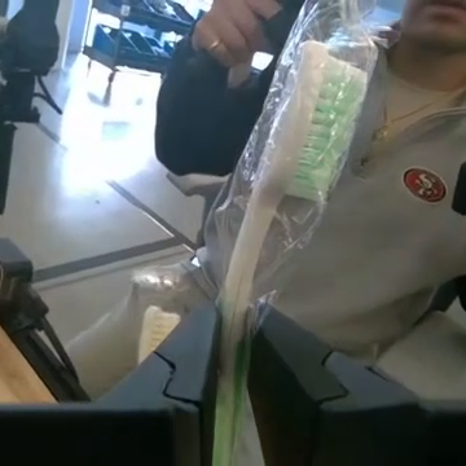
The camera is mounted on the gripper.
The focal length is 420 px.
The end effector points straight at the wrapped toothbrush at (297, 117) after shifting 12 mm to the right and 49 mm up.
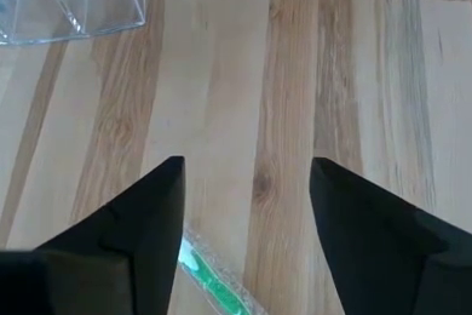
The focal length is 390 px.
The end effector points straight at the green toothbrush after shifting 6 mm to the left and 146 mm down.
